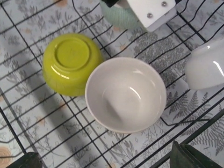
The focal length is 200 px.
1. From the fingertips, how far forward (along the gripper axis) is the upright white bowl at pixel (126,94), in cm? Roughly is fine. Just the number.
23
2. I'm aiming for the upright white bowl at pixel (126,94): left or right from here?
right
